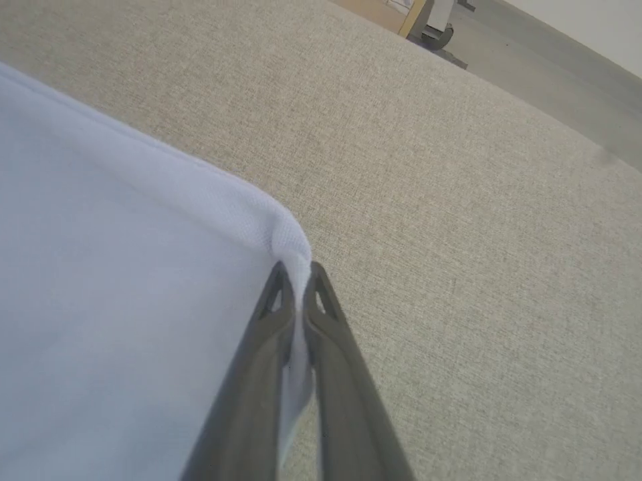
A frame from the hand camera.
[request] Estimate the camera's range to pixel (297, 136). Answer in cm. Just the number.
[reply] 19.0
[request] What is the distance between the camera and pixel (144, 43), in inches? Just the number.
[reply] 7.1
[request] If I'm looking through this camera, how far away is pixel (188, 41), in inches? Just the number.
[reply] 7.5
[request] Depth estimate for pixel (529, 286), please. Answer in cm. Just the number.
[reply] 20.2
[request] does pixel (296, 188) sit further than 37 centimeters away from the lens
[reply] no
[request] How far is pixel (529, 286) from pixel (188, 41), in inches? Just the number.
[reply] 9.8
